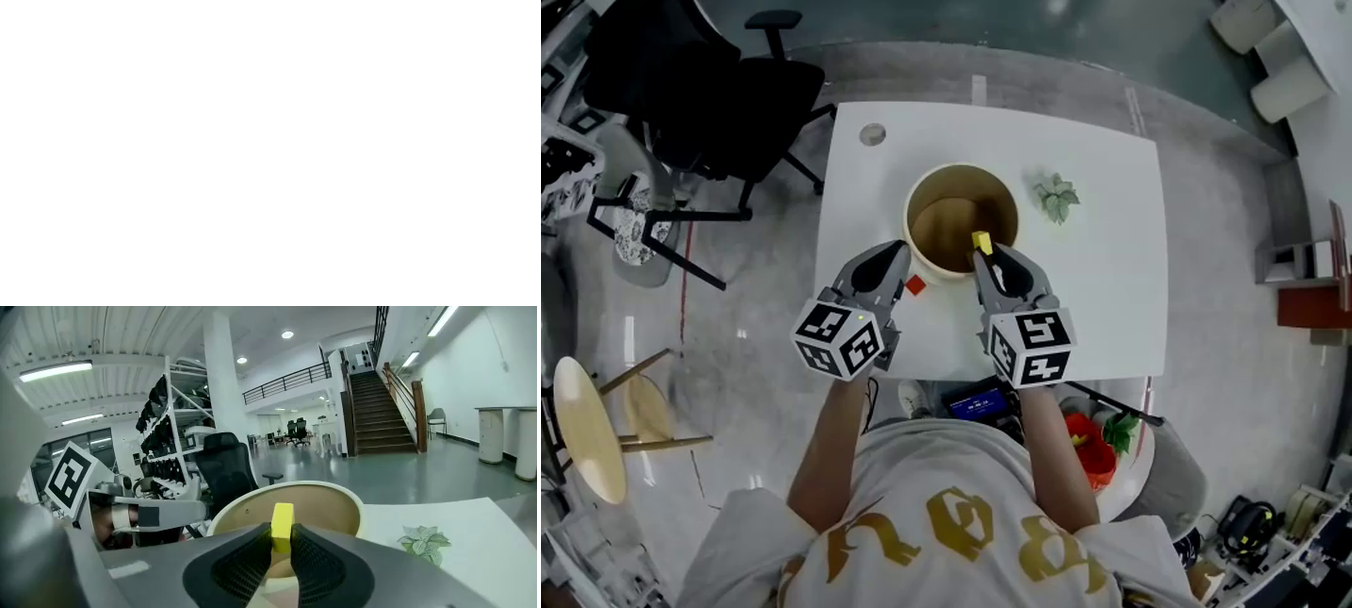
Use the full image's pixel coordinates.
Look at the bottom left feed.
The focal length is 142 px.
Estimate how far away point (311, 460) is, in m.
2.858
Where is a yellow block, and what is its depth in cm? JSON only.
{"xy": [281, 524], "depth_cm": 8.5}
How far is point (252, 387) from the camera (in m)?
6.750
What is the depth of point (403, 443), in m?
2.215
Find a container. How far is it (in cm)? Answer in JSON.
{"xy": [315, 510], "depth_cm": 21.5}
